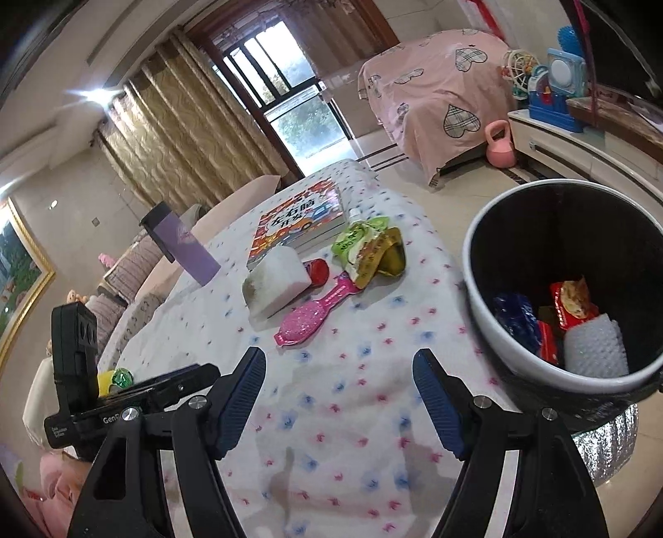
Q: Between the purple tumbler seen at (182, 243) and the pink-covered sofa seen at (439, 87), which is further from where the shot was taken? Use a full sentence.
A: From the camera's viewpoint, the farther of the pink-covered sofa seen at (439, 87) and the purple tumbler seen at (182, 243) is the pink-covered sofa.
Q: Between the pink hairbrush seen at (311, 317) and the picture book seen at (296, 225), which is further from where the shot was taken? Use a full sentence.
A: From the camera's viewpoint, the farther of the picture book seen at (296, 225) and the pink hairbrush seen at (311, 317) is the picture book.
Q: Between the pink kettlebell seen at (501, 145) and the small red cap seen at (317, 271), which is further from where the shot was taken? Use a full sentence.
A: From the camera's viewpoint, the farther of the small red cap seen at (317, 271) and the pink kettlebell seen at (501, 145) is the pink kettlebell.
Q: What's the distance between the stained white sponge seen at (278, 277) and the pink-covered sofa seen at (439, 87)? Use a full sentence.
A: The pink-covered sofa seen at (439, 87) lies at a distance from the stained white sponge seen at (278, 277) of about 138.6 cm.
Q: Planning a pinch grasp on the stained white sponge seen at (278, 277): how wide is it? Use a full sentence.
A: For the stained white sponge seen at (278, 277), the width is 5.6 cm.
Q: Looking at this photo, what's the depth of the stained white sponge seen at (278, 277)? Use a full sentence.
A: The stained white sponge seen at (278, 277) lies at roughly 26.0 cm from the camera.
